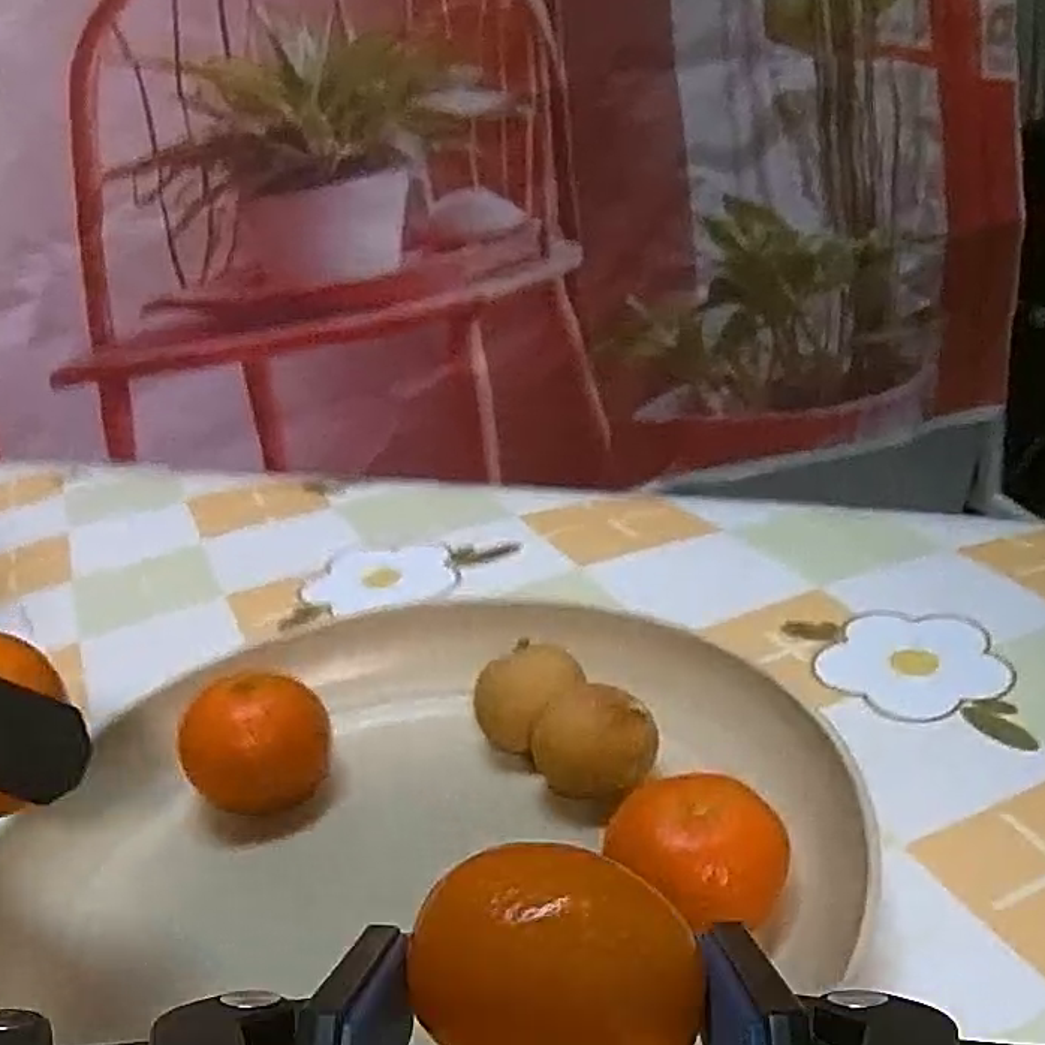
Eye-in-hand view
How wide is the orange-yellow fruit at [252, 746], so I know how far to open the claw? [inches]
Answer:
1.5
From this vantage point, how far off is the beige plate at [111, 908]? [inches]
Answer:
9.7
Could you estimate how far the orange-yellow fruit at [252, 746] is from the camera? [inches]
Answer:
10.1
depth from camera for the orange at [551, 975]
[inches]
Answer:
4.9
